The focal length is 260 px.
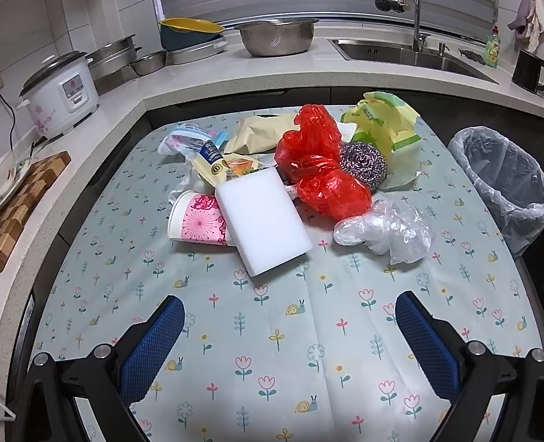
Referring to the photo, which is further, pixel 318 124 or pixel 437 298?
pixel 318 124

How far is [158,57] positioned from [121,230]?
841 millimetres

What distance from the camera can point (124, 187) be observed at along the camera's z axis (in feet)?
1.447

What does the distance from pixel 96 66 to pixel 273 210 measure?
3.185 feet

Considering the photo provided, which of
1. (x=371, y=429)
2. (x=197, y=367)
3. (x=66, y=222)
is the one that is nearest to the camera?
(x=371, y=429)

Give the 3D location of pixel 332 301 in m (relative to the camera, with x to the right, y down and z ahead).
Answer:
(0.059, 0.080, 0.245)

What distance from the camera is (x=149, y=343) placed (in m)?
0.080

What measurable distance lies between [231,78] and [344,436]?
0.691m

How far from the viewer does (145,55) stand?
925 mm

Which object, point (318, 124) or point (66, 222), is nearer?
point (318, 124)

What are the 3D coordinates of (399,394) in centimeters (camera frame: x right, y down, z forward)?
(10.9, 15.4, 17.0)

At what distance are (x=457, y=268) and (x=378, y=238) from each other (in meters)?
0.110

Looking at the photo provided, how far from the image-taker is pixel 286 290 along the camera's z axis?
0.854 feet

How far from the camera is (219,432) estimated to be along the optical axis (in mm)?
170

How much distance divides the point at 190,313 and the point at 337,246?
0.180 metres

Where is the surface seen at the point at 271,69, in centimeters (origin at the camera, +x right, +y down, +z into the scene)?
(-0.5, -38.0, 57.4)

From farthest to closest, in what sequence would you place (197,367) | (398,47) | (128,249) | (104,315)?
(398,47) → (128,249) → (104,315) → (197,367)

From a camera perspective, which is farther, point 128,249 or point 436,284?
point 128,249

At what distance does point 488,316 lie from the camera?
0.628ft

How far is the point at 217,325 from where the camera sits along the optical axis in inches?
9.60

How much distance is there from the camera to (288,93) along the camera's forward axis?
22.89 inches

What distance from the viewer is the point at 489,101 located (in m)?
0.494

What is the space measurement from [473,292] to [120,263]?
446mm
